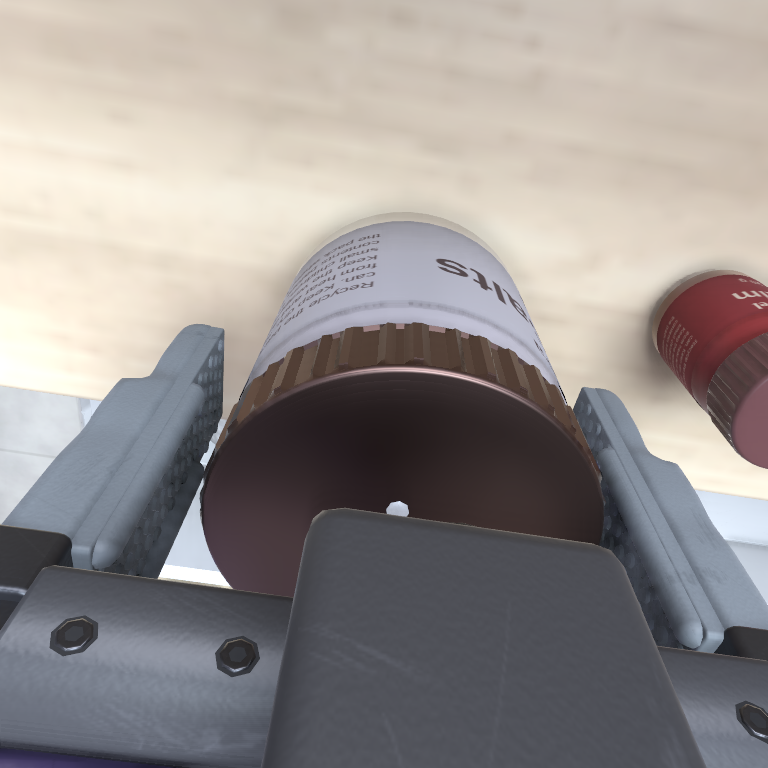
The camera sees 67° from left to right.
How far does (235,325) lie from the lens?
203mm

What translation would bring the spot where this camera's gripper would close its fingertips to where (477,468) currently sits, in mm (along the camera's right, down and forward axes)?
(13, 11, -53)

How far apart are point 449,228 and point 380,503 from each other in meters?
0.09

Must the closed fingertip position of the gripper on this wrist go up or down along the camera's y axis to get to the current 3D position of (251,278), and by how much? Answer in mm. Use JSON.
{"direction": "up", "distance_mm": 40}

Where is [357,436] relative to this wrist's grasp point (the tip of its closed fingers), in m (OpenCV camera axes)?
(-0.008, 0.005, -0.056)

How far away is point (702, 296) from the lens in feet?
0.57

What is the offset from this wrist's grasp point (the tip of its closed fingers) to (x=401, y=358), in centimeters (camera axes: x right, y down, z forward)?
(-0.1, -0.9, -6.0)

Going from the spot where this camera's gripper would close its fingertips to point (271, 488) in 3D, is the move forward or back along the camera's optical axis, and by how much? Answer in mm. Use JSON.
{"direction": "back", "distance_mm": 49}

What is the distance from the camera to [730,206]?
0.577ft

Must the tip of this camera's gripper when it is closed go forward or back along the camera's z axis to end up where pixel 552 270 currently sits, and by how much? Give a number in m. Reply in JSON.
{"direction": "forward", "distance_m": 0.030}

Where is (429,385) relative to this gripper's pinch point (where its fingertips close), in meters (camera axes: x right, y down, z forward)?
(0.004, -0.004, -0.062)

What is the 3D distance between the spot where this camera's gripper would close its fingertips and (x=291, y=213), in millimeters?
71

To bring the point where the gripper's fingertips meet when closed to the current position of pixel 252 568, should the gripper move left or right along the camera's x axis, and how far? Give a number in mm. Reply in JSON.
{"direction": "left", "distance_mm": 31}

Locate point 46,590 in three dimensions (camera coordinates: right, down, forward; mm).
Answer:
(-39, 24, 67)

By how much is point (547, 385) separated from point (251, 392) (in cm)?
5.8

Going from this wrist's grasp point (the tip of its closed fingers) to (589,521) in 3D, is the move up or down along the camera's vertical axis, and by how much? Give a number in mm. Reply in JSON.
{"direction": "down", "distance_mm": 22}

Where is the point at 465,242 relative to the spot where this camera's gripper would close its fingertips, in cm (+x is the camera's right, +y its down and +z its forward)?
(1.9, -4.4, 0.4)

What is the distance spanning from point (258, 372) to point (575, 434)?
0.07 meters

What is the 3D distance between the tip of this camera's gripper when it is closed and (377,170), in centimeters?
7.1

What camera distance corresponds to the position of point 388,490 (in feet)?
0.35
